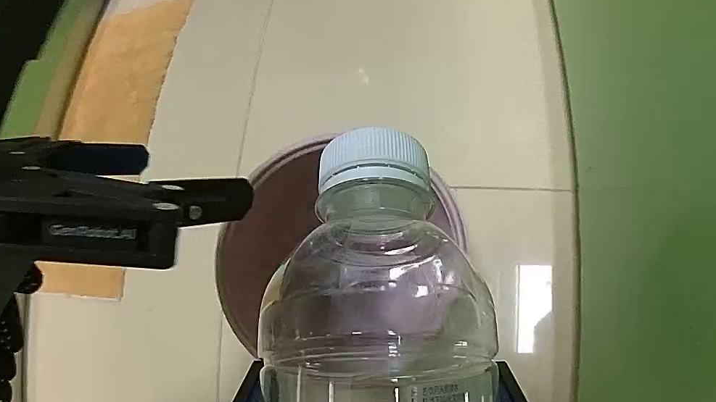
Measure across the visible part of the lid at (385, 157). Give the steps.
Real size ~ 2.9 cm
Edge pixels: (320, 161), (427, 156)
Apparent size = sqrt((427 - 320)**2 + (161 - 156)**2) = 107 px
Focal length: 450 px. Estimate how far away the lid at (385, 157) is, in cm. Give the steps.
Distance = focal length * real size / apparent size = 450 * 2.9 / 107 = 12.2 cm
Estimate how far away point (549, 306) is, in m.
0.52
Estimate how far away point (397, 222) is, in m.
0.11
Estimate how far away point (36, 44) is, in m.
0.10
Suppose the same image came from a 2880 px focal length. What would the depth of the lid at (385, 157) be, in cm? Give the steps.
Distance = focal length * real size / apparent size = 2880 * 2.9 / 107 = 78.1 cm
